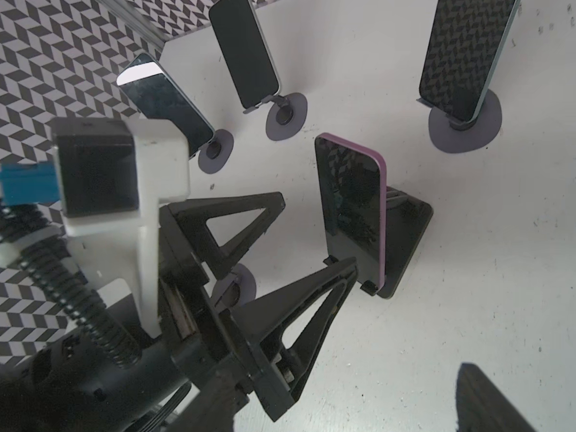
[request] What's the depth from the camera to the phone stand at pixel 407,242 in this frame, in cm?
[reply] 35.8 cm
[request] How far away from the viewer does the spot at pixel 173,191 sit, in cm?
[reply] 15.0 cm
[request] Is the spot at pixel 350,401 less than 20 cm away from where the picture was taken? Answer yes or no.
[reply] No
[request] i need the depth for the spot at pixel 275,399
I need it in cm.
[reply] 17.3 cm
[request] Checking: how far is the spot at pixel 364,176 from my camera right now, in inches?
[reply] 9.7 in
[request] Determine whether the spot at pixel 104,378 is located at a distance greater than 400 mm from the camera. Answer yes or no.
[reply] No
